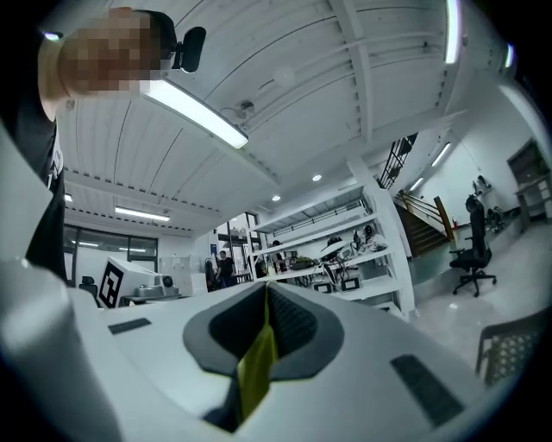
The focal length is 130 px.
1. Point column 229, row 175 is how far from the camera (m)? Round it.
The camera's distance to point column 229, row 175 comes out to 2.3 m.
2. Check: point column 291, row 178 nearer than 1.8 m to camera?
no
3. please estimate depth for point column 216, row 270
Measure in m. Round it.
The distance between the lens and point column 216, row 270 is 4.4 m.
